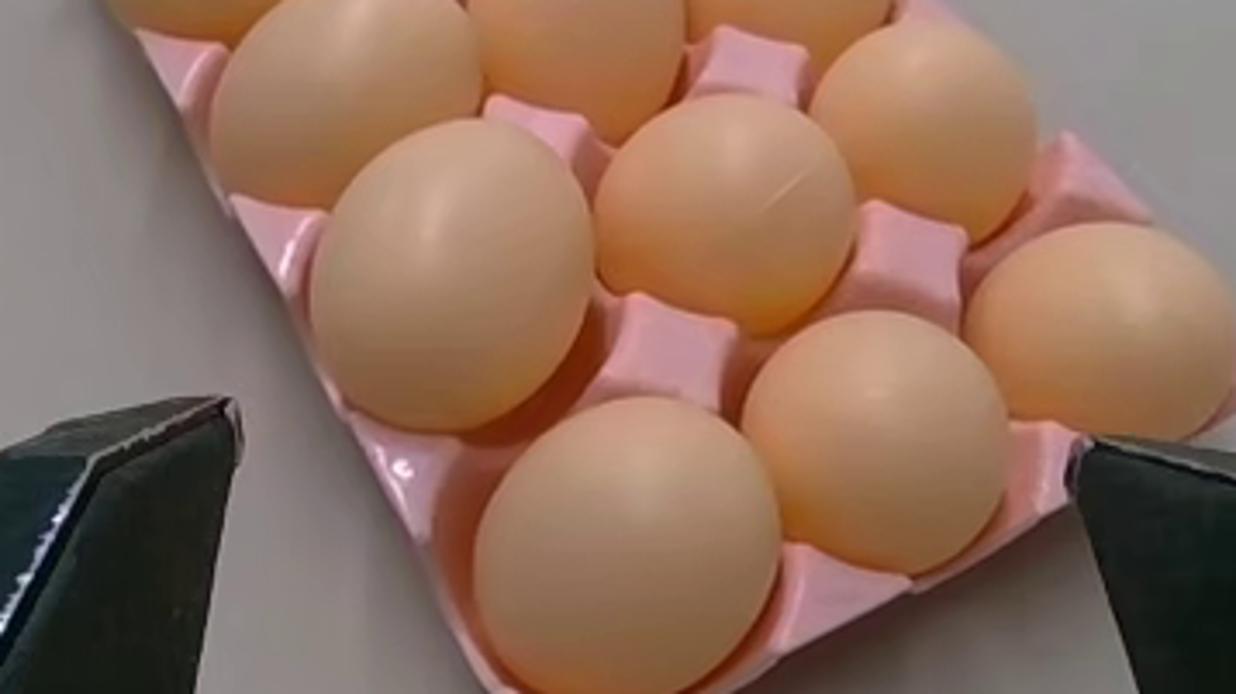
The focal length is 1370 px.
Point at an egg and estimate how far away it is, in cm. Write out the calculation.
Position in the image: (626, 540)
Endpoints: (474, 554), (778, 554)
Apparent size = 778 - 474 = 304 px
True size ~ 4.1 cm
Depth = focal length * true size / apparent size = 1370 * 4.1 / 304 = 18.5 cm
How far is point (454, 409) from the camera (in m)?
0.195
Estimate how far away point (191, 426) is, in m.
0.094
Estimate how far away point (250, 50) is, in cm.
22.5
